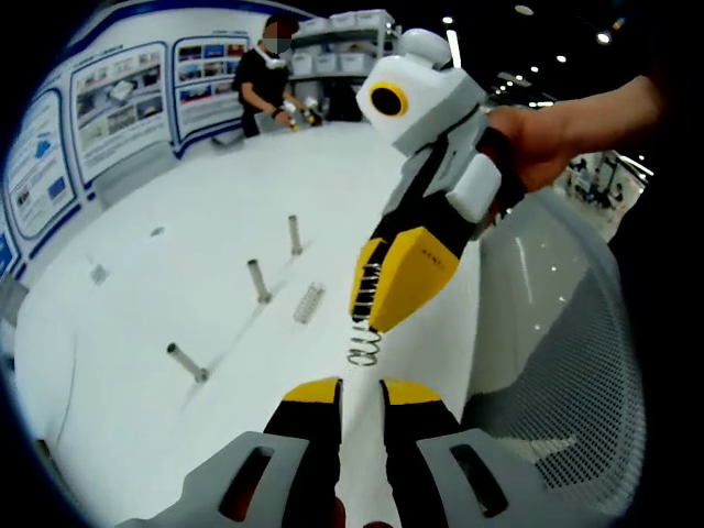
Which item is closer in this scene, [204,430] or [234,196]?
[204,430]

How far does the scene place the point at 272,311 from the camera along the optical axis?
249 millimetres

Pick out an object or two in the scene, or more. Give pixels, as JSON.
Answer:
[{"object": "spring", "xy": [362, 348]}]

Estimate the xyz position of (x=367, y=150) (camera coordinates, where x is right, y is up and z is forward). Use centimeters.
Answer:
(4.6, 46.2, 82.1)

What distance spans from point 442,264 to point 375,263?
0.04 meters

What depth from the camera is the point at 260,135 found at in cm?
113.4

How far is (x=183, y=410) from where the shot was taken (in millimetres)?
146

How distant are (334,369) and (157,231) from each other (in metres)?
0.47

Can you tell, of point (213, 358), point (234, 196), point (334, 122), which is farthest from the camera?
point (334, 122)

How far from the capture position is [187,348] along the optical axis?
198 mm

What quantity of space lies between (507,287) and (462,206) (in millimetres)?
268

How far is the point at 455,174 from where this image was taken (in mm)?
94

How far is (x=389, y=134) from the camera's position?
148mm

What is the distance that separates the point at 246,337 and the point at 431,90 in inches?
10.42

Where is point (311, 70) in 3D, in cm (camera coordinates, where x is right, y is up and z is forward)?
(-49.4, 221.7, 187.2)

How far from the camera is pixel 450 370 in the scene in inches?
8.06

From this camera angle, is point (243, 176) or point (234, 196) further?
point (243, 176)

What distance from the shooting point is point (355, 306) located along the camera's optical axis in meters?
0.12
